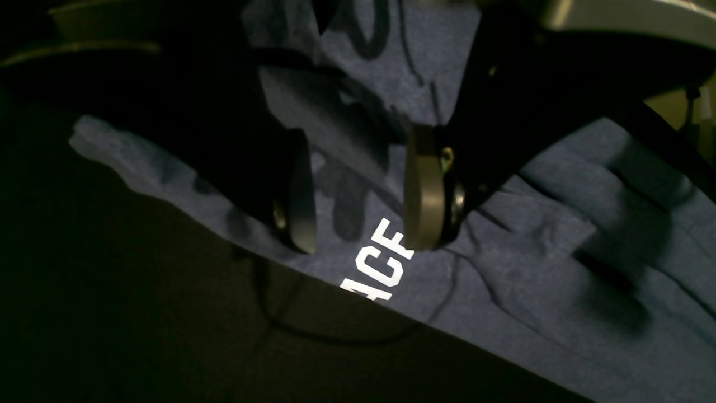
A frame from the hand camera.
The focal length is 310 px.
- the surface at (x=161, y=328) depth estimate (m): 0.193
